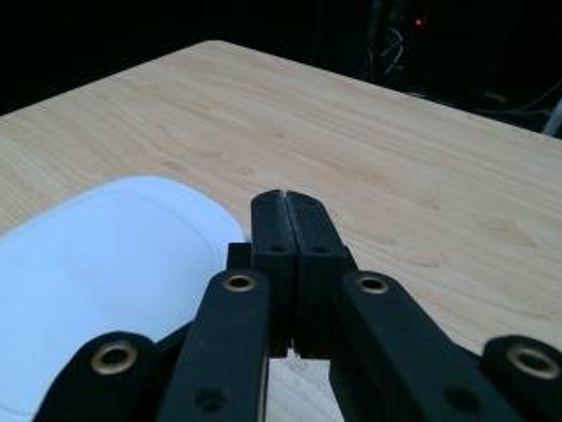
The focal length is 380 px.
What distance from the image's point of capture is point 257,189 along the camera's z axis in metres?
0.331

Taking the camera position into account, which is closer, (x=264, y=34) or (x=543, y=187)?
(x=543, y=187)

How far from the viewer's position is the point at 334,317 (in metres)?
0.080

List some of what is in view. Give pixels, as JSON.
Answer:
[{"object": "lid", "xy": [83, 298]}]

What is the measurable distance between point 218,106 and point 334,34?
113.5 centimetres

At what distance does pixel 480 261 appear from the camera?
279 mm

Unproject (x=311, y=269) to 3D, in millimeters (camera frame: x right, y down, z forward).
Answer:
(6, 12, 79)

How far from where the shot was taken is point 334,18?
1.371 meters

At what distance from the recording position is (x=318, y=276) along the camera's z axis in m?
0.079

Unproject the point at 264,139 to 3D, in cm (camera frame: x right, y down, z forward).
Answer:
(-1.8, -7.2, 38.8)

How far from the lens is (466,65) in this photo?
1480 mm

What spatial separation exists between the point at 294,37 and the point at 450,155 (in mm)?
1148

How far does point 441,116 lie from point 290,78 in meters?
0.192

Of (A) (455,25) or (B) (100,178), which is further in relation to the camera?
(A) (455,25)

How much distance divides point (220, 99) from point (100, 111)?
13.9cm

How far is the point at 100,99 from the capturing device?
447mm

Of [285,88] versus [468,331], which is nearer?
[468,331]

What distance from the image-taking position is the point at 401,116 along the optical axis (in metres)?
0.432
